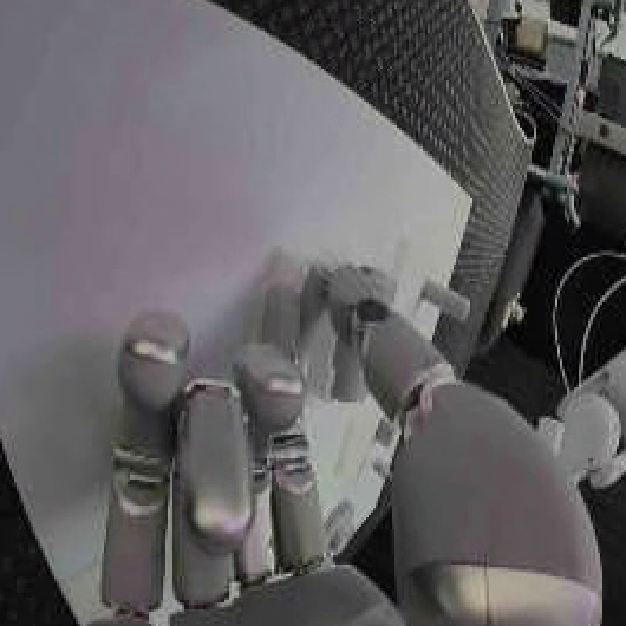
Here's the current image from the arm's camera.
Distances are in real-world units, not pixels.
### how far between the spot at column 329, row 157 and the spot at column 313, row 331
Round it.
around 3 in

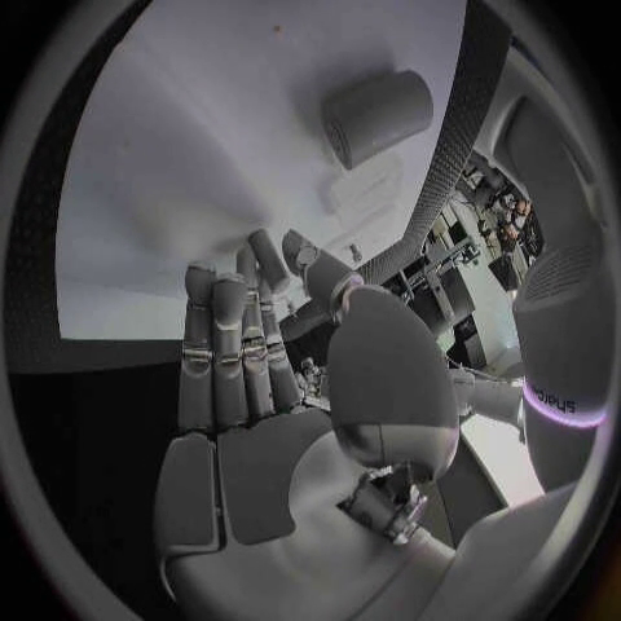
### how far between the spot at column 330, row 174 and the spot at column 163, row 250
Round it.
around 5 in

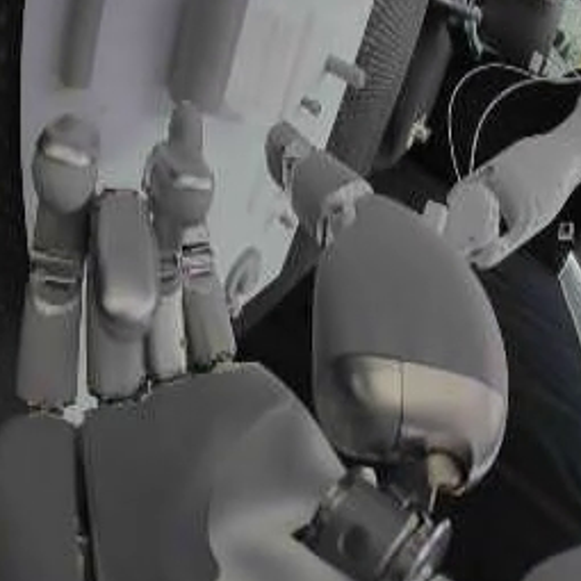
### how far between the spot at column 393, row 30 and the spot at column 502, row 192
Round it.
around 11 in

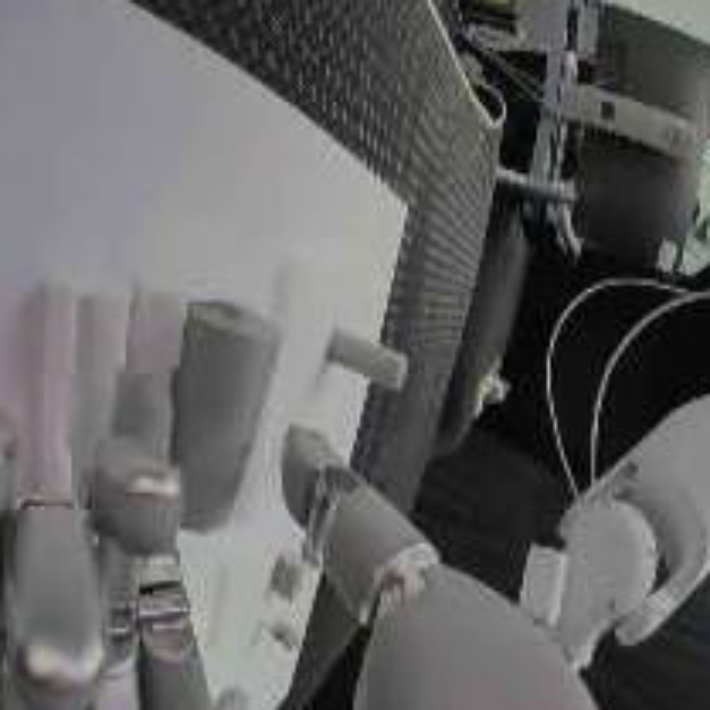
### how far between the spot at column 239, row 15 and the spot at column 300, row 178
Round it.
around 3 in

